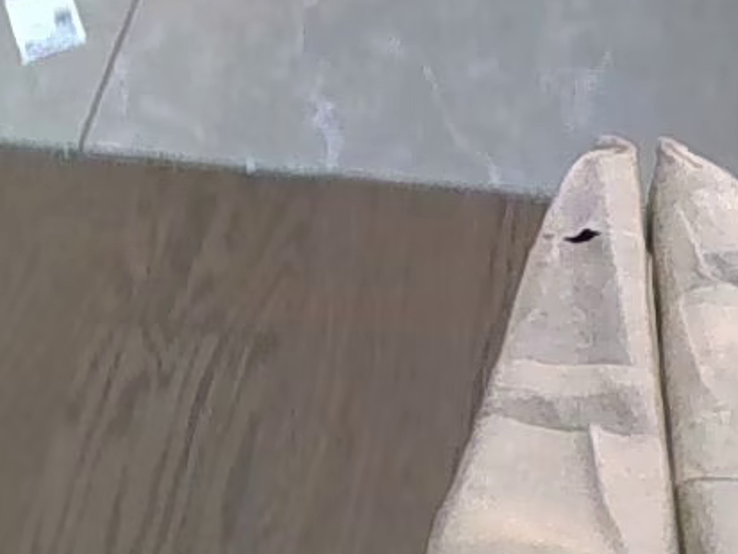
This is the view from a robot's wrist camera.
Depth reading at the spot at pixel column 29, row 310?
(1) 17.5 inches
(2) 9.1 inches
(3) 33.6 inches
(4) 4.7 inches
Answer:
3
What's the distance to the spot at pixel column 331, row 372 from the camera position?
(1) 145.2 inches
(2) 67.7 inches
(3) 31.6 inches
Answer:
3
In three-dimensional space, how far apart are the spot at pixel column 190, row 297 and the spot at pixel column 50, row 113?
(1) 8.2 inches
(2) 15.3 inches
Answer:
1
